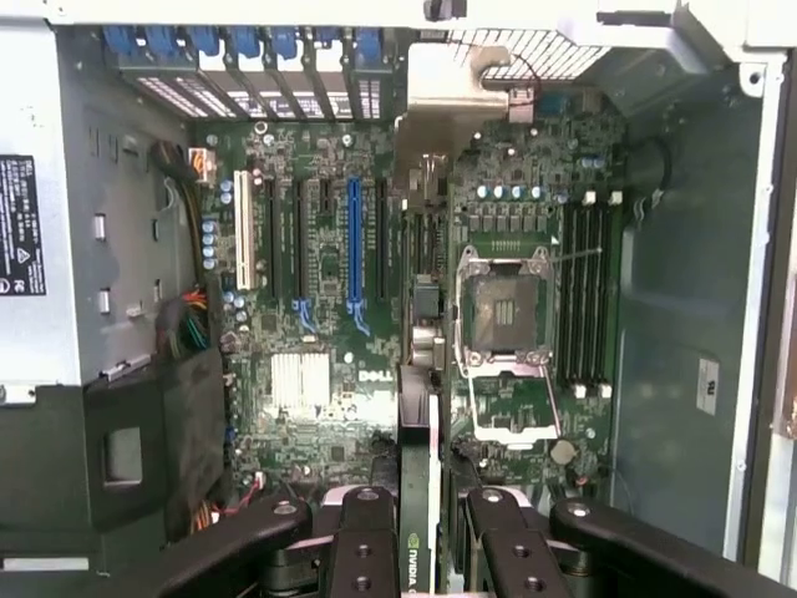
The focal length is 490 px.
Which side border of the image, right or left, has less space between it and the white connector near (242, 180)? left
If the image were flipped top-to-bottom, would the white connector lie to the right or left of the square CPU socket? left
In image coordinates where y increases downward, which object has the bigger y value: the white connector or the square CPU socket? the square CPU socket
